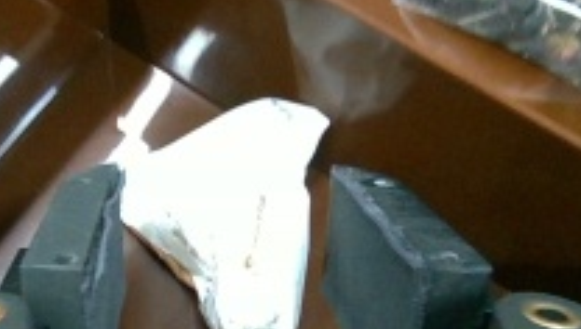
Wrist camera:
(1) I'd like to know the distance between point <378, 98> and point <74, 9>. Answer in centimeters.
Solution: It's about 6.0 cm.
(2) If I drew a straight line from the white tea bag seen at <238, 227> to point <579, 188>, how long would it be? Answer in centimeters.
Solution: The distance is about 5.2 cm.
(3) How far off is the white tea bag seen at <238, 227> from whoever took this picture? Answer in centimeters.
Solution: It's 10.0 cm away.
